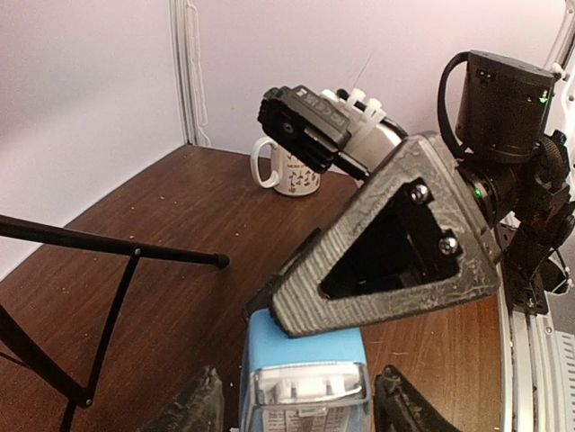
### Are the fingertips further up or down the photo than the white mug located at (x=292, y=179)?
Down

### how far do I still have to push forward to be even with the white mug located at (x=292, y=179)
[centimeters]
Approximately 42.2 centimeters

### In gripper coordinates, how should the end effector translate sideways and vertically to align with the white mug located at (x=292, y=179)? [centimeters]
Left 1.0 centimeters, down 5.0 centimeters

